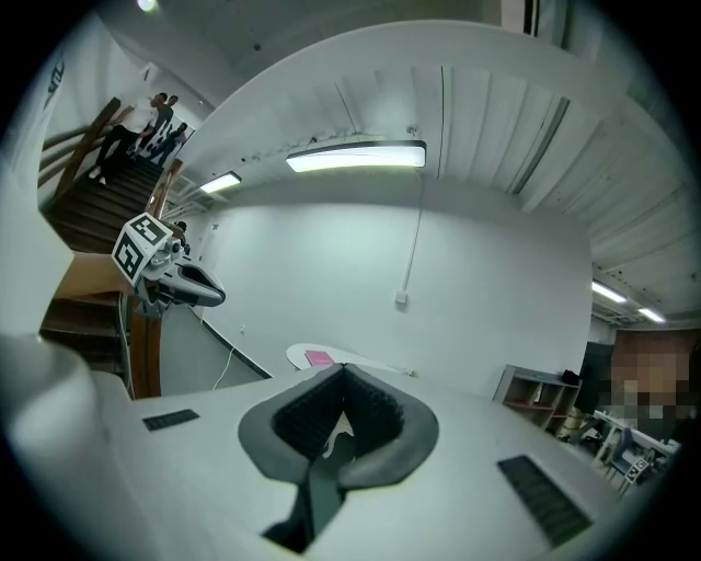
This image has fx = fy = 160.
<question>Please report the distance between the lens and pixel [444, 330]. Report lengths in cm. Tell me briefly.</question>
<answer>113.1 cm from the camera.</answer>
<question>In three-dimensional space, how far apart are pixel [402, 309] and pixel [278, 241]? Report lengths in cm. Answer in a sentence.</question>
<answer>I get 157.7 cm.</answer>
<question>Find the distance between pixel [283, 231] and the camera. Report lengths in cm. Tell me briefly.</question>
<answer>Looks like 188.8 cm.</answer>
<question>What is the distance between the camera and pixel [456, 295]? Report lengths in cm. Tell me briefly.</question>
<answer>Roughly 114.6 cm.</answer>
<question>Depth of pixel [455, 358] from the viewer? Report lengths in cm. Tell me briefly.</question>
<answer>Maybe 106.0 cm.</answer>
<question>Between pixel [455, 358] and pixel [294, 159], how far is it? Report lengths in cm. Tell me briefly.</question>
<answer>Around 207.7 cm, point to point.</answer>
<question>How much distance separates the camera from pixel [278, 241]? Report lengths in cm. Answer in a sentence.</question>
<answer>It's about 188.0 cm away.</answer>
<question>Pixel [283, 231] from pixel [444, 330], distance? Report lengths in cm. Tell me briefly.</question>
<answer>196.1 cm</answer>
